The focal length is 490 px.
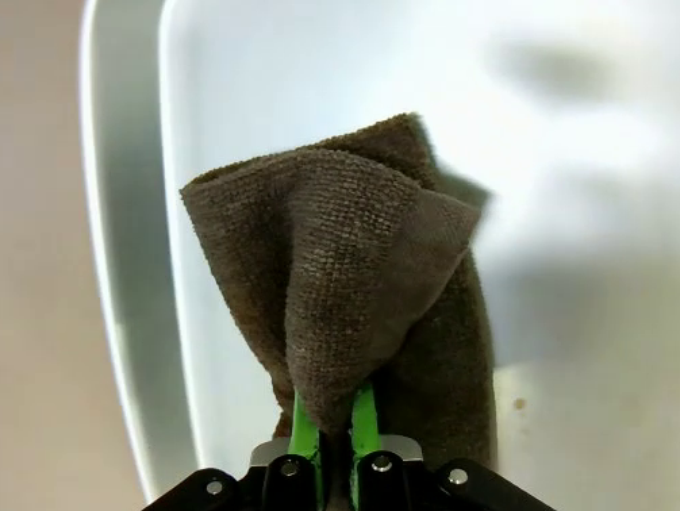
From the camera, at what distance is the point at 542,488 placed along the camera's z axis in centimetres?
15.5

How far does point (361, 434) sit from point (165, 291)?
4.07 inches

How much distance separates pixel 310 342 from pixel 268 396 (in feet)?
0.251

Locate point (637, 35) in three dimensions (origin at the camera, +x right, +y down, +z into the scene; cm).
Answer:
(8.2, -6.0, 11.0)

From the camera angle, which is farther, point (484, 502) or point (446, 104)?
point (446, 104)

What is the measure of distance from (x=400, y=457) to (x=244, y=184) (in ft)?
0.248

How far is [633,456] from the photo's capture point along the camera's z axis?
14.0cm

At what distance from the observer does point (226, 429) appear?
0.195 metres

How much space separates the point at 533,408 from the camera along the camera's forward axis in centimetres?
14.9

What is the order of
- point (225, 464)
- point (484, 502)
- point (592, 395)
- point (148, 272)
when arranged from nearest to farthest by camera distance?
point (484, 502) < point (592, 395) < point (148, 272) < point (225, 464)

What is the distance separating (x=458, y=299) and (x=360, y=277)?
3.6cm

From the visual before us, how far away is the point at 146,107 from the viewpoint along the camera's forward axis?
0.522 ft

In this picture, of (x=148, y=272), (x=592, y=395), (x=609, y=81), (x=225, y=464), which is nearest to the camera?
(x=609, y=81)

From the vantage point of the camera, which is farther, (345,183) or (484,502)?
(345,183)

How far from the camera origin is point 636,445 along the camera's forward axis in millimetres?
139

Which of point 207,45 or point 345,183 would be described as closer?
point 345,183

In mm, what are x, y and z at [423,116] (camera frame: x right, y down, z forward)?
(24, -40, 137)

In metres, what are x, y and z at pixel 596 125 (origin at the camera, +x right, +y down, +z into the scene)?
(0.071, -0.036, 0.121)

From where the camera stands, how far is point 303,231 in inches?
4.77

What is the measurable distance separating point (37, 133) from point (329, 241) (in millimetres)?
168

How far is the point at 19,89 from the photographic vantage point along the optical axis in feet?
0.637

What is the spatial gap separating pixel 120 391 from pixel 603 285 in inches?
6.89

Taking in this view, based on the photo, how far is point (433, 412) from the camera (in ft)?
0.460
